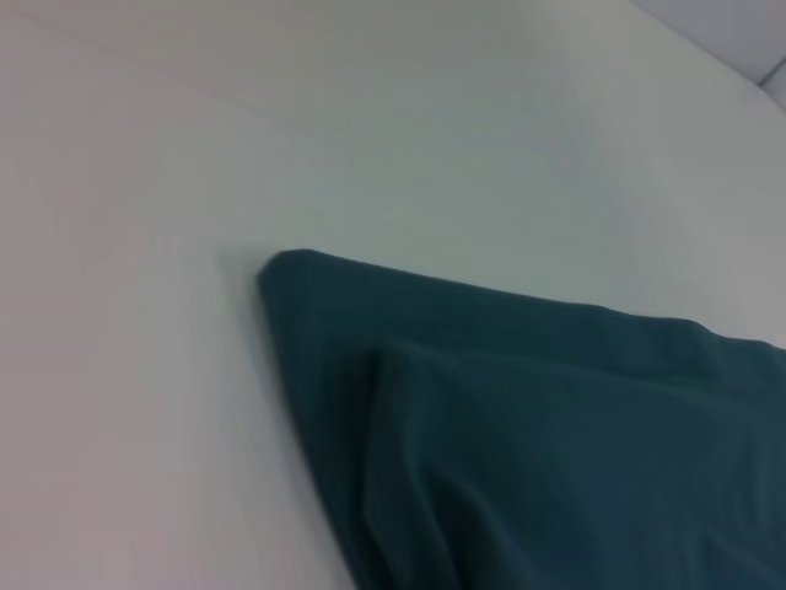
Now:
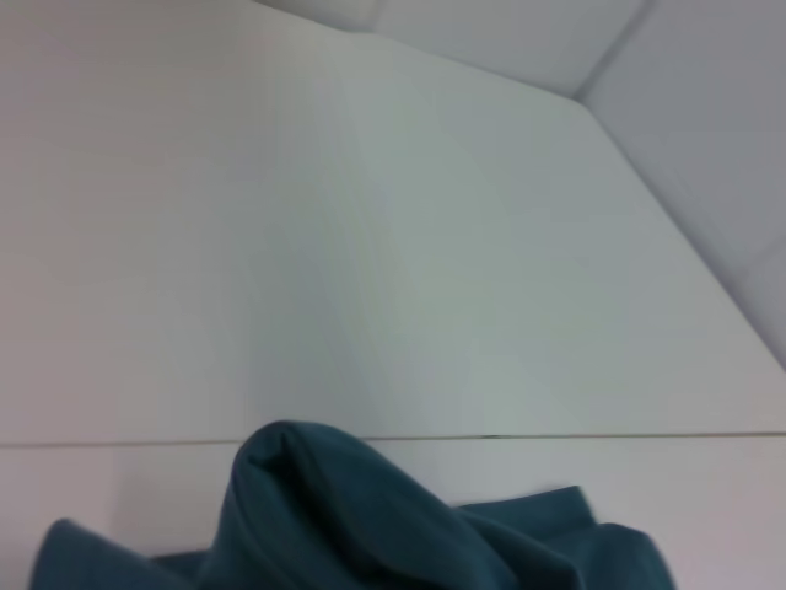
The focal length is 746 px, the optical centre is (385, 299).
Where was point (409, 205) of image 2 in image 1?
[633, 103]
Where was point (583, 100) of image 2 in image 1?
[766, 87]
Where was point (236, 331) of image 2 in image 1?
[494, 132]
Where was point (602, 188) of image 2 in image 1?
out of view
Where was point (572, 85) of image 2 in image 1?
[762, 71]
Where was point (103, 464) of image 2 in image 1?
[388, 183]
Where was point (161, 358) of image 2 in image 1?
[430, 123]
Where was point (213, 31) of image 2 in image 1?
out of view
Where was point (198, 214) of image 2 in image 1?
[447, 30]
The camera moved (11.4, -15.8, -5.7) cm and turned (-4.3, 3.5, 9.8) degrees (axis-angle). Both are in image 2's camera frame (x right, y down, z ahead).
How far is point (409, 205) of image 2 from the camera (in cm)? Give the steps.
Same point in image 1: (633, 103)
Lens distortion: small
Without the rotation = (633, 103) rotated by (4.3, -3.5, -9.8) degrees = (547, 10)
Shift in y = 10 - 205 = -195 px
Pixels from centre = 10 - 299 = -289 px
Depth = (focal length * move down - pixels from centre * move ahead) / shift = (746 * (-15.8) - (-289) * (-5.7)) / (-195) = (-11786.8 - 1647.3) / (-195) = -13434.1 / (-195) = 68.9 cm
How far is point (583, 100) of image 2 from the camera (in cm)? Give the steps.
Same point in image 1: (766, 87)
Lens distortion: small
Without the rotation = (766, 87) rotated by (4.3, -3.5, -9.8) degrees = (674, -27)
Shift in y = -27 - 100 = -127 px
Pixels from centre = -27 - 299 = -326 px
Depth = (focal length * move down - pixels from centre * move ahead) / shift = (746 * (-15.8) - (-326) * (-5.7)) / (-127) = (-11786.8 - 1858.2) / (-127) = -13645 / (-127) = 107.4 cm
